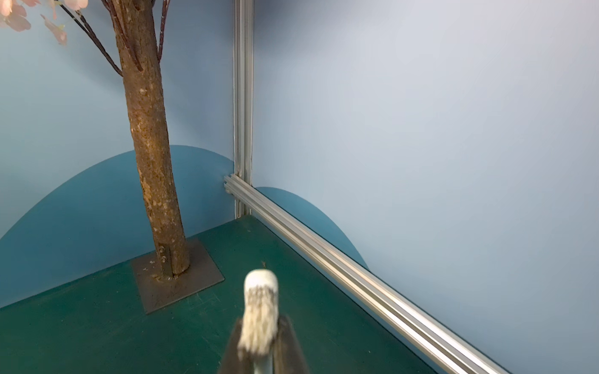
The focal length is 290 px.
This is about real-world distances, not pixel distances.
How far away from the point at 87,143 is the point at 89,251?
0.664ft

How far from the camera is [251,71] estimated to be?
61.9 cm

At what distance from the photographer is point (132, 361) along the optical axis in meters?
0.390

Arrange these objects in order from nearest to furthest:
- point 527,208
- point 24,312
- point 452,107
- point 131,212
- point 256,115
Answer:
point 527,208 → point 452,107 → point 24,312 → point 131,212 → point 256,115

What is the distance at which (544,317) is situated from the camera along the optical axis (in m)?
0.357

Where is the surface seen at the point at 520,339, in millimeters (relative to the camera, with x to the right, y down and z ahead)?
(248, 162, 379)

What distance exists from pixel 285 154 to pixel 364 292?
11.42 inches

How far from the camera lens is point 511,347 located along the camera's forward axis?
0.388m

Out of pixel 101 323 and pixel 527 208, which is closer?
pixel 527 208

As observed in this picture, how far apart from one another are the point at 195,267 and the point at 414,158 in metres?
0.437

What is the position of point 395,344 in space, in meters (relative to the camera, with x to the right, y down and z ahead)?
(0.145, 0.229, 0.488)

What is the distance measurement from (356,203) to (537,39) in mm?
288

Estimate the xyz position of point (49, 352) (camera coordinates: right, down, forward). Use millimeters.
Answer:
(-366, 226, 377)

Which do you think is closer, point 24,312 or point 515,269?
point 515,269

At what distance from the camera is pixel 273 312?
8.5 cm

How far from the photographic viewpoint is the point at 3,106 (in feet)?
1.235

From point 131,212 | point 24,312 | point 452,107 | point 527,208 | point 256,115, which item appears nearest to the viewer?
point 527,208

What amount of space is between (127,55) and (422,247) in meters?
0.478

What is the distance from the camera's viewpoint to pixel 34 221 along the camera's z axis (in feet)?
1.458

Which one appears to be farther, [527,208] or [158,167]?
[158,167]

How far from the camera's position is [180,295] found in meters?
0.498

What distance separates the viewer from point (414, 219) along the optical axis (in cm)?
44.0

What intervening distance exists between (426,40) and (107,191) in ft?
1.907
